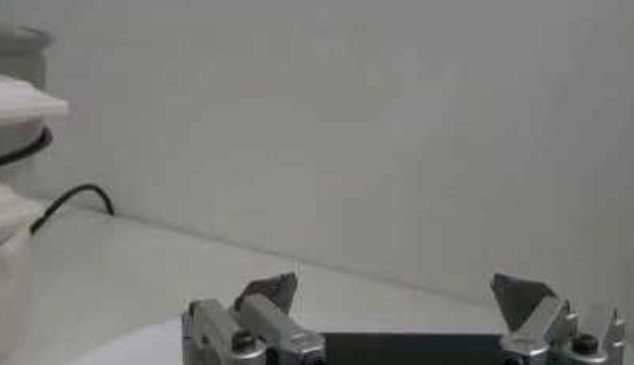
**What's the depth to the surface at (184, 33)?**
0.560m.

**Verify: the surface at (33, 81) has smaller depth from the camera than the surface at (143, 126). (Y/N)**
Y.

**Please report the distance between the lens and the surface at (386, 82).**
0.502m.

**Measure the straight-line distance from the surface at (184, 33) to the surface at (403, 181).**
0.280m.

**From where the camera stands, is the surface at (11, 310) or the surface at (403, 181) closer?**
The surface at (11, 310).

